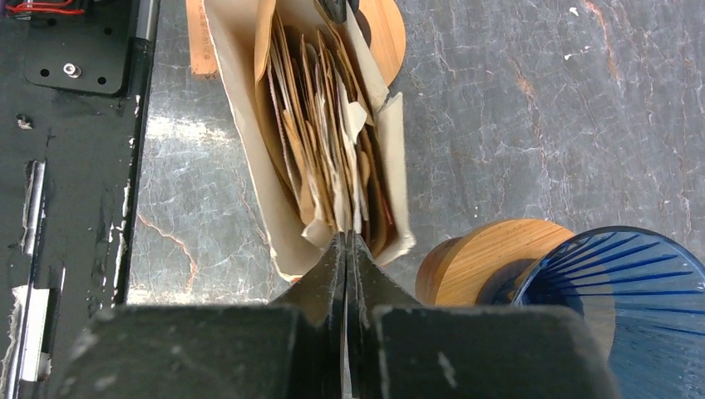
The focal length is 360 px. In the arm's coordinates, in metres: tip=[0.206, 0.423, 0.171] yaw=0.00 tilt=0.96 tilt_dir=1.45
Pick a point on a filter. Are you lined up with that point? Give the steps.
Filter: pixel (618, 273)
Spot straight below the gripper: (316, 230)
Offset right in the image: about 0.117 m
Offset up in the image: about -0.015 m
Image right, in the arm's axes = (cos(yaw), sin(yaw)) = (cos(0.00), sin(0.00)) = (1.000, 0.000)
Image up, in the arm's axes = (-sin(yaw), cos(yaw)) = (0.000, 1.000)
Move = offset right * image right + offset up * image up = 0.117 * (1.000, 0.000) + (-0.015) * (0.000, 1.000) = (0.117, -0.015) m
Goal = tip + move = (0.206, 0.423) + (0.117, -0.015) = (0.323, 0.408) m
Distance to move = sqrt(0.117^2 + (-0.015)^2) = 0.118 m
Lined up (within 0.02 m)? 0.118 >= 0.02, so no
